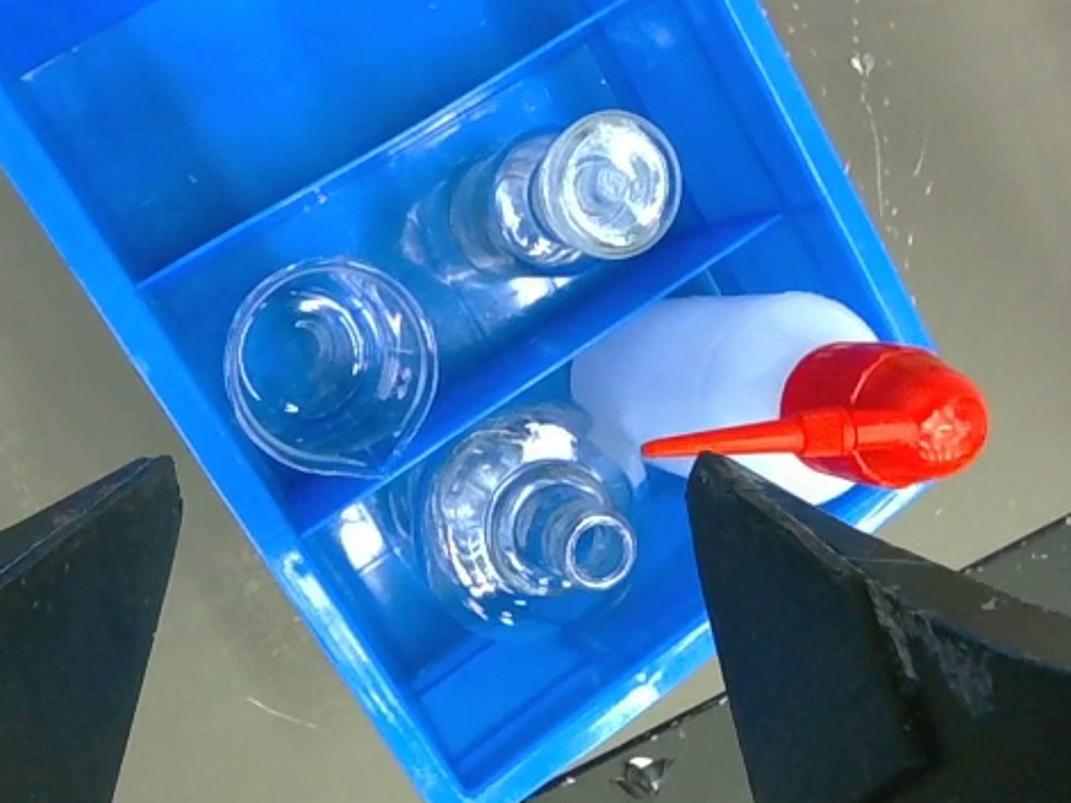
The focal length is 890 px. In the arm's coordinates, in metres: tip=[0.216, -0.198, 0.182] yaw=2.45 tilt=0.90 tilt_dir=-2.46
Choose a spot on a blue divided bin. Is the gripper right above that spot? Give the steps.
Blue divided bin: at (221, 35)
Spot straight below the gripper: (345, 438)
Error right in the image ≈ -0.034 m
Error up in the image ≈ 0.132 m
Image right, in the arm's axes = (cos(yaw), sin(yaw)) = (cos(2.45), sin(2.45)) = (-0.770, 0.638)
Image up, in the arm's axes = (-sin(yaw), cos(yaw)) = (-0.638, -0.770)
Move = error right × image right + error up × image up = -0.034 × (-0.770, 0.638) + 0.132 × (-0.638, -0.770) = (-0.058, -0.123) m
New position = tip + move = (0.216, -0.198) + (-0.058, -0.123) = (0.158, -0.321) m
Length of the move = √((-0.058)² + (-0.123)²) = 0.136 m
Lined up (within 0.02 m)? 0.136 ≥ 0.02, so no
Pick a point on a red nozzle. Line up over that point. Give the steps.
Red nozzle: at (878, 415)
Spot straight below the gripper: (345, 438)
Error right in the image ≈ 0.103 m
Error up in the image ≈ 0.009 m
Image right, in the arm's axes = (cos(yaw), sin(yaw)) = (cos(2.45), sin(2.45)) = (-0.770, 0.638)
Image up, in the arm's axes = (-sin(yaw), cos(yaw)) = (-0.638, -0.770)
Move = error right × image right + error up × image up = 0.103 × (-0.770, 0.638) + 0.009 × (-0.638, -0.770) = (-0.085, 0.059) m
New position = tip + move = (0.216, -0.198) + (-0.085, 0.059) = (0.131, -0.139) m
Length of the move = √((-0.085)² + 0.059²) = 0.103 m
Lined up before the move (within 0.02 m)? 0.103 ≥ 0.02, so no
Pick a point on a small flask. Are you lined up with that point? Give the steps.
Small flask: at (526, 528)
Spot straight below the gripper: (345, 438)
Error right in the image ≈ 0.052 m
Error up in the image ≈ -0.027 m
Image right, in the arm's axes = (cos(yaw), sin(yaw)) = (cos(2.45), sin(2.45)) = (-0.770, 0.638)
Image up, in the arm's axes = (-sin(yaw), cos(yaw)) = (-0.638, -0.770)
Move = error right × image right + error up × image up = 0.052 × (-0.770, 0.638) + (-0.027) × (-0.638, -0.770) = (-0.023, 0.054) m
New position = tip + move = (0.216, -0.198) + (-0.023, 0.054) = (0.193, -0.144) m
Length of the move = √((-0.023)² + 0.054²) = 0.059 m
Lined up (within 0.02 m)? 0.059 ≥ 0.02, so no
